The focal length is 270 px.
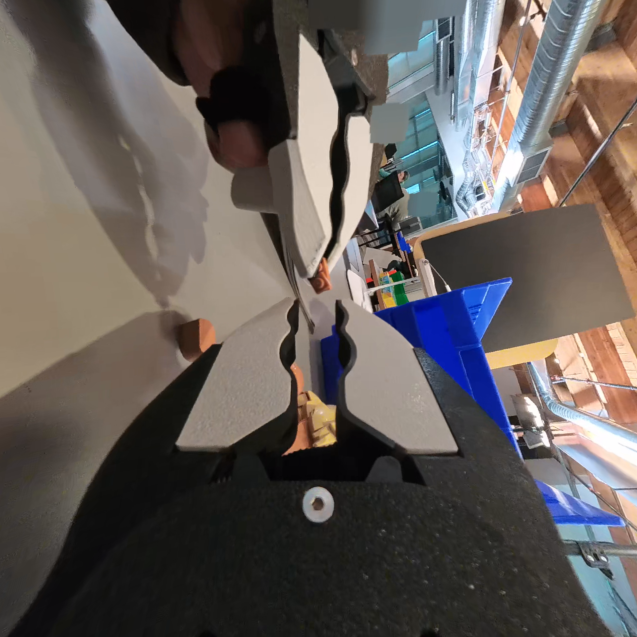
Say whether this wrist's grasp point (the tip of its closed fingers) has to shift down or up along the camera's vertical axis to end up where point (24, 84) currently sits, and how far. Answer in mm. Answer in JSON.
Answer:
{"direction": "up", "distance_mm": 102}

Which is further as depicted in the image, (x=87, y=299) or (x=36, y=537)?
(x=87, y=299)

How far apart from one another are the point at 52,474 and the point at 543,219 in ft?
2.813

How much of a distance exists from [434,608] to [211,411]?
0.058 meters

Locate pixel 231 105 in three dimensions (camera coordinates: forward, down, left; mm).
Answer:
(114, -91, 37)

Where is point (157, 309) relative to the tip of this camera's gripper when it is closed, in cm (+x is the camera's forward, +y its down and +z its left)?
(1.4, 0.3, 9.4)

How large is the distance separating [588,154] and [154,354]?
5.620m

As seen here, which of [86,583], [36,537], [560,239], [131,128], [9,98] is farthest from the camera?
[560,239]

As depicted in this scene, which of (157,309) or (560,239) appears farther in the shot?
(560,239)

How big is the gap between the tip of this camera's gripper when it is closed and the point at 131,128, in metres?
0.170

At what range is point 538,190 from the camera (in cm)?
492.0

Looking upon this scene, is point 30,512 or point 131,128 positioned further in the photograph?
point 131,128

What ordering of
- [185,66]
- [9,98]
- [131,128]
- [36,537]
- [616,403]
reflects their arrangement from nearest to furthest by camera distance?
[36,537], [9,98], [185,66], [131,128], [616,403]

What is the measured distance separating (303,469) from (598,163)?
5.470 metres

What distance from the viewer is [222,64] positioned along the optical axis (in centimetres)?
12.8

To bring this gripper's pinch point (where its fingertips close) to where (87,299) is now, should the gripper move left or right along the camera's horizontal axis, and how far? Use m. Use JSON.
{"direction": "left", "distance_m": 0.109}

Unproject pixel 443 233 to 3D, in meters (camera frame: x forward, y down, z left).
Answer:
(0.631, -0.202, -0.295)

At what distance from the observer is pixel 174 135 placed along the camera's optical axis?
21.0 centimetres

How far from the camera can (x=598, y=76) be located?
281.9 centimetres

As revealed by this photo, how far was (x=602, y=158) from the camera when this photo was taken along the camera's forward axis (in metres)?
3.466

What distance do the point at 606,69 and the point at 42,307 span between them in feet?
16.017

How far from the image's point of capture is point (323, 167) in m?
0.118

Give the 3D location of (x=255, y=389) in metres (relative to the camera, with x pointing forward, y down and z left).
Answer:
(0.078, 0.021, 0.018)

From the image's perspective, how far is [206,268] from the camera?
203mm

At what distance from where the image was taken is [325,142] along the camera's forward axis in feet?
0.388

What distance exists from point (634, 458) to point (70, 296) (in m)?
5.327

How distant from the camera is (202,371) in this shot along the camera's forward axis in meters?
0.083
